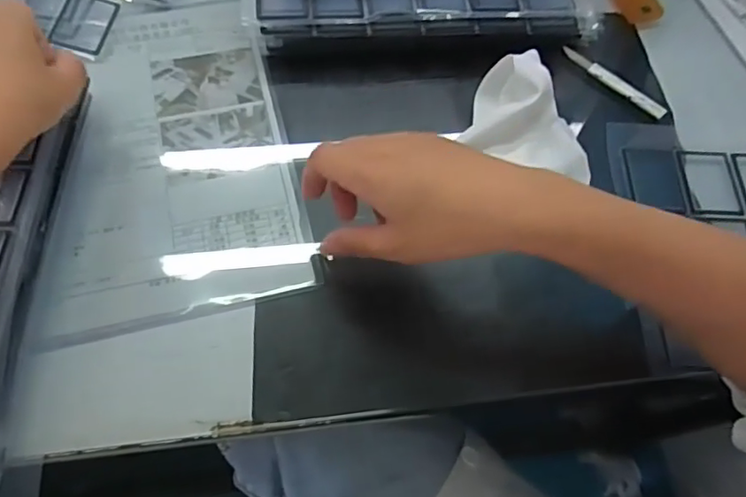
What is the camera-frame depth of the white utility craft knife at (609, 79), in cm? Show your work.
Edges: (563, 49), (665, 117)
Physical size across the line of sight ≈ 10.9 cm
Size in the image = √((665 − 563)² + (117 − 49)²) = 123 px
Focal length ≈ 560 px
Distance from the camera = focal length × physical size / size in the image = 560 × 10.9 / 123 = 49.6 cm
